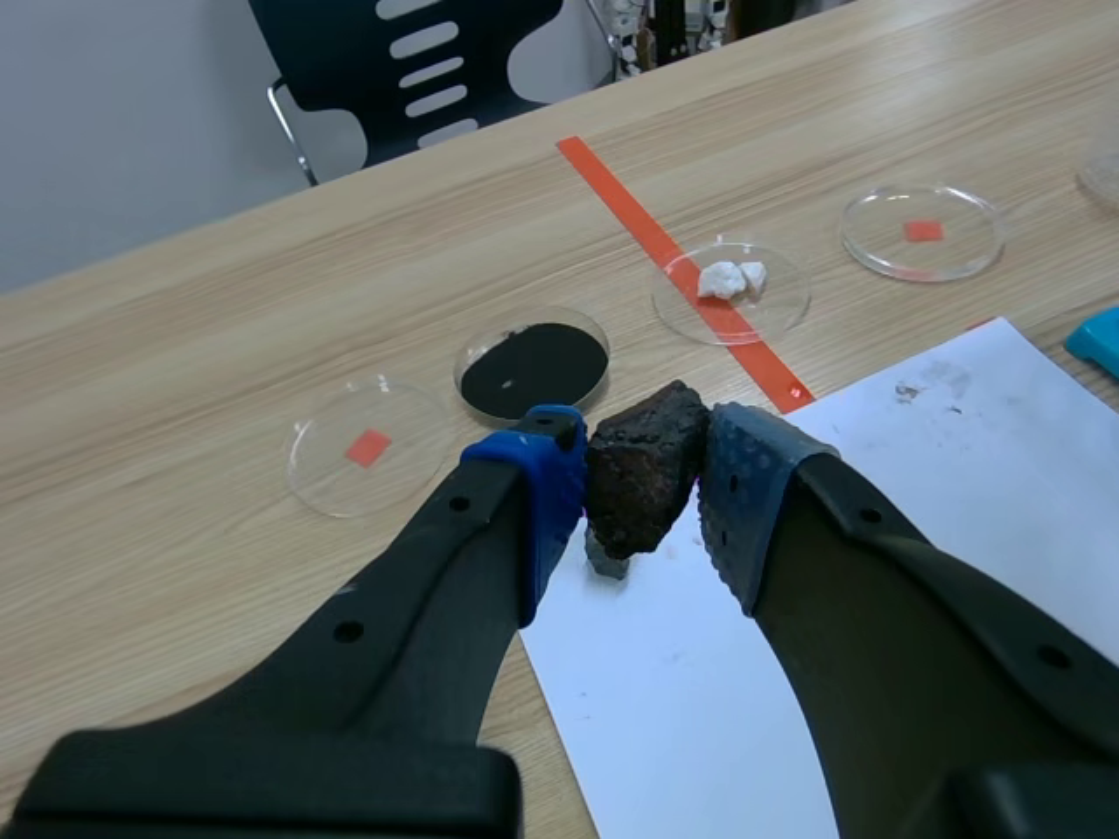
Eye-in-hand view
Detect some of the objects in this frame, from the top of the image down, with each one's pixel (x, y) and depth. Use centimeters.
- black chair: [411, 72]; 106.5 cm
- clear petri dish: [911, 233]; 42.0 cm
- white chunk: [756, 275]; 40.0 cm
- white chunk: [724, 280]; 39.9 cm
- clear petri dish: [785, 296]; 40.2 cm
- black powder: [562, 364]; 38.8 cm
- clear petri dish: [369, 446]; 37.4 cm
- blue plastic object: [556, 479]; 12.5 cm
- small gray stone: [604, 565]; 30.1 cm
- white paper sheet: [675, 717]; 26.5 cm

